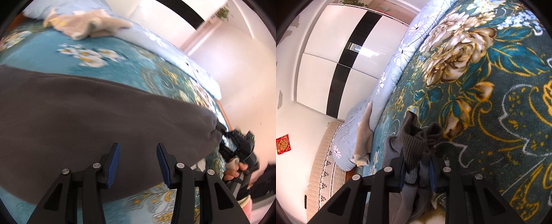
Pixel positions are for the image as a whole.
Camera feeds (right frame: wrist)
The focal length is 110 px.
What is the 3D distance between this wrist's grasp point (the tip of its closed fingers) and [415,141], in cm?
2.6

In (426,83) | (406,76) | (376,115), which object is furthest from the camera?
(376,115)

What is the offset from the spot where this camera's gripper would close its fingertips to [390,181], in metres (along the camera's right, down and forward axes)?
(-0.021, 0.009, -0.059)

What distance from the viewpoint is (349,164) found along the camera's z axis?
90.4 cm

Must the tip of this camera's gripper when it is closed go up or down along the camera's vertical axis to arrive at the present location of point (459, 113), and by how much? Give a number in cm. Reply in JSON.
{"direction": "up", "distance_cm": 4.9}

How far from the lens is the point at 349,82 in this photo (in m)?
1.374

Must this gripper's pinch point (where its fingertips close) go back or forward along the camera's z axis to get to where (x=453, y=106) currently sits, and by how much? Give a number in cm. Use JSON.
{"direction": "forward", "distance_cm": 3.4}

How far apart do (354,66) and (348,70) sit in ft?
0.434

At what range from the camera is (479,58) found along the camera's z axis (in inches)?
5.30

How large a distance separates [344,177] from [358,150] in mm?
821

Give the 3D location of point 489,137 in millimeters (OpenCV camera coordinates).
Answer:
(82, 17, 98)

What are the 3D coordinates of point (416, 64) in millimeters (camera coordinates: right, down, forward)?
(0, -214, 362)

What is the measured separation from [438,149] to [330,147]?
154.9 cm

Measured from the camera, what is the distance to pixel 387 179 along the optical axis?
7.1 cm

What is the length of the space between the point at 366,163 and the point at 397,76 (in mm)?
515

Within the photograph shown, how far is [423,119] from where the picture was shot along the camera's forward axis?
22.3 cm

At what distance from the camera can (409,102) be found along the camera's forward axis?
0.996ft

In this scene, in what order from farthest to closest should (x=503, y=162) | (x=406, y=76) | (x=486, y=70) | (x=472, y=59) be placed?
(x=406, y=76), (x=472, y=59), (x=486, y=70), (x=503, y=162)

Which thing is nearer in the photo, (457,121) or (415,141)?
(415,141)

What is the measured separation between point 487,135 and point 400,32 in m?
1.665

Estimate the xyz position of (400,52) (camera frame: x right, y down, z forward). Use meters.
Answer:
(-0.077, -0.353, 0.455)

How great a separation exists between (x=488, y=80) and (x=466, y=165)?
0.119 meters

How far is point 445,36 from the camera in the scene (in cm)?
25.5

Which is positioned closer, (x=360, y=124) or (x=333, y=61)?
(x=360, y=124)

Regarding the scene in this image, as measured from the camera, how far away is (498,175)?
0.074 m

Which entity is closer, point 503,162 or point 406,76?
point 503,162

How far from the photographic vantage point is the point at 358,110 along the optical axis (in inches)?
43.10
